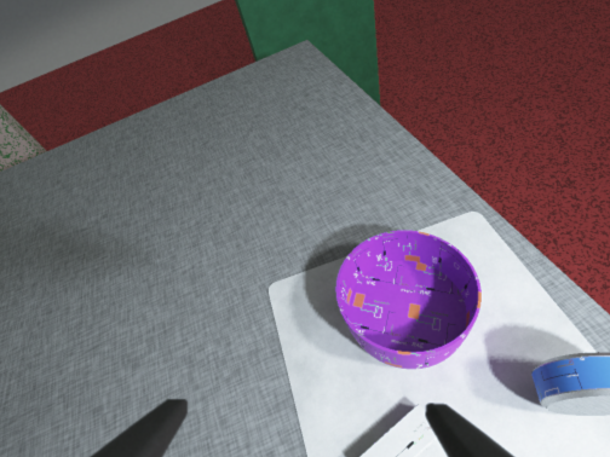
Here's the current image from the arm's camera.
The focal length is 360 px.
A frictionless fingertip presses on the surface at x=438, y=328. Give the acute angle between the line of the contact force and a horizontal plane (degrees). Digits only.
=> 90
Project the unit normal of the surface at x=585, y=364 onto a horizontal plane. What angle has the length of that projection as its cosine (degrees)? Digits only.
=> 70
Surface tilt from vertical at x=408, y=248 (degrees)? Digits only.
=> 5
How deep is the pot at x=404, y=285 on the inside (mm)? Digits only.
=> 59
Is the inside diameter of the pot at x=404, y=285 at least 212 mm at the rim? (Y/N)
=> N
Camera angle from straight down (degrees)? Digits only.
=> 40
